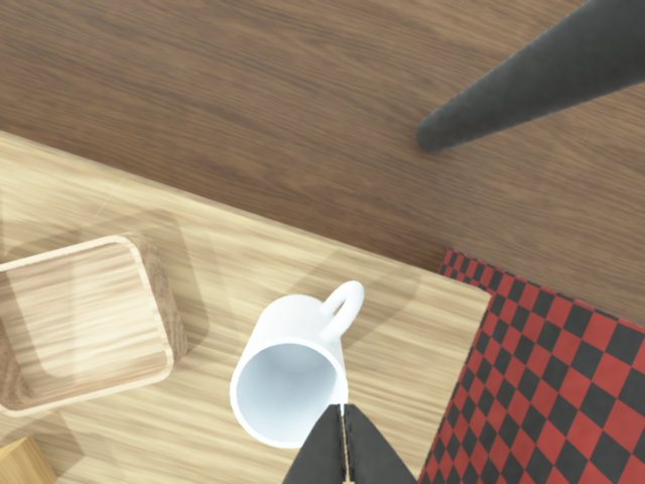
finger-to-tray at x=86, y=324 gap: 24.5 centimetres
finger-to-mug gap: 16.1 centimetres
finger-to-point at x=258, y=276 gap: 16.4 centimetres
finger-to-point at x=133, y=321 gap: 21.7 centimetres
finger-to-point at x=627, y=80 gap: 37.3 centimetres
